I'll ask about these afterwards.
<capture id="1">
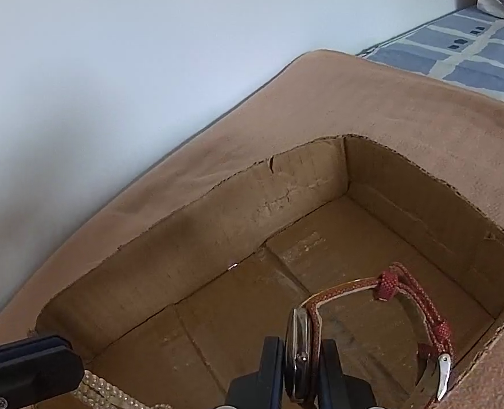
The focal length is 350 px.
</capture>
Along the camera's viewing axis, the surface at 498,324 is 12.3 cm out.
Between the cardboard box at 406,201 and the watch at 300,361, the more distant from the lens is the cardboard box.
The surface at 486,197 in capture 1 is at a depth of 25.2 cm.
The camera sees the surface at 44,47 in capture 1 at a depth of 27.5 cm.
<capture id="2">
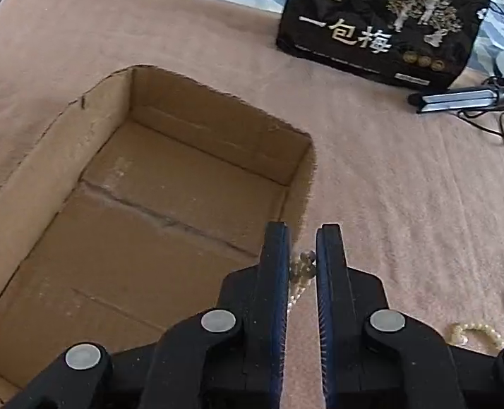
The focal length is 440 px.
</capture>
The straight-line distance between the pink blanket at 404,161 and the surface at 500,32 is 65.5 cm.
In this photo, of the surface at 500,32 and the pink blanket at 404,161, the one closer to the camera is the pink blanket at 404,161.
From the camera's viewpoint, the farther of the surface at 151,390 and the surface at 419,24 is the surface at 419,24.
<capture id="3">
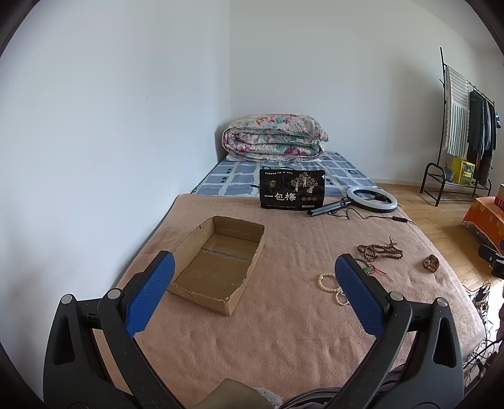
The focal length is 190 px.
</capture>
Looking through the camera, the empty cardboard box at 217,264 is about 46.3 cm away.
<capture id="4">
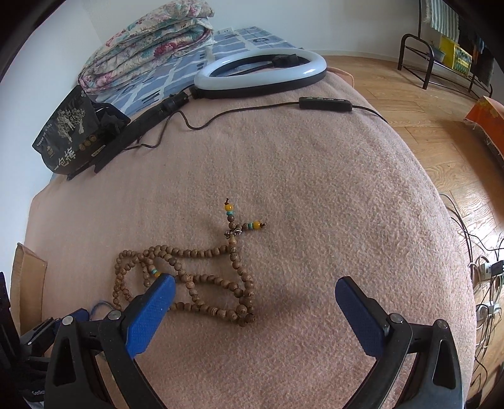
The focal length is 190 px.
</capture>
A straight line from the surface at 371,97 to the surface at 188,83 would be 87.1 cm long.
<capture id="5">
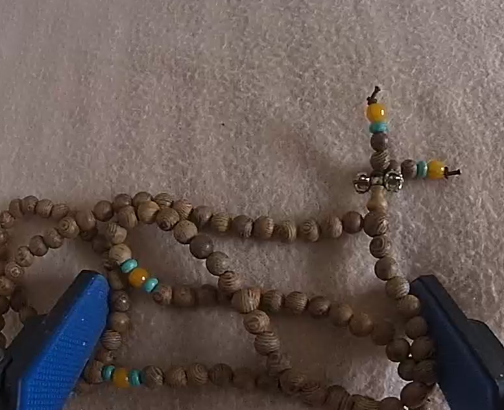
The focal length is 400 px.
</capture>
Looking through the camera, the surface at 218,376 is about 10.4 cm away.
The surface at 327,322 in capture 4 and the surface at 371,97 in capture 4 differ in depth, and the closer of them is the surface at 327,322 in capture 4.
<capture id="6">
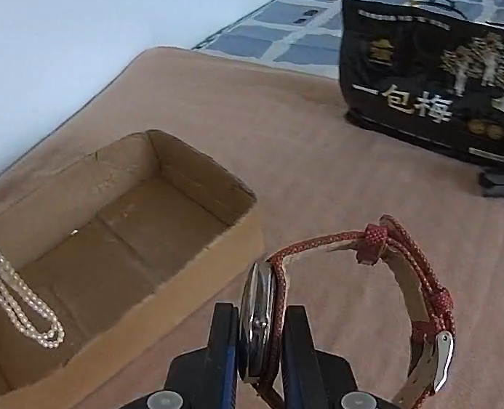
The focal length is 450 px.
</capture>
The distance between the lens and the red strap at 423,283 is 11.5 cm.
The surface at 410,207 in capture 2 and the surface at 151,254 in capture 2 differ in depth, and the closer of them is the surface at 151,254 in capture 2.
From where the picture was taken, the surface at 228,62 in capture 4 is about 33.5 cm away.
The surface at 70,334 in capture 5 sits 8.6 cm from the camera.
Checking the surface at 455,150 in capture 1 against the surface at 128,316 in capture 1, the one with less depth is the surface at 128,316 in capture 1.
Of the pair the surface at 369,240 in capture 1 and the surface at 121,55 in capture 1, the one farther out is the surface at 121,55 in capture 1.
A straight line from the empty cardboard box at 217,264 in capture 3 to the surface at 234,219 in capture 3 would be 14.3 cm long.
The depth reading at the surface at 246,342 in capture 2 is 8.4 cm.
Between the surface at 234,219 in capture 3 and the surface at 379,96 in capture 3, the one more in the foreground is the surface at 234,219 in capture 3.
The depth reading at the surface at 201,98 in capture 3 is 98.0 cm.
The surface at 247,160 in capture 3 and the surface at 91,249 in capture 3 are 116.5 cm apart.
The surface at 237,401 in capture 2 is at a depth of 7.5 cm.
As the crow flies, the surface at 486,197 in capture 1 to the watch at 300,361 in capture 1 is 24.4 cm.
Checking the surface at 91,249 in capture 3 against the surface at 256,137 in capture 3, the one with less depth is the surface at 91,249 in capture 3.
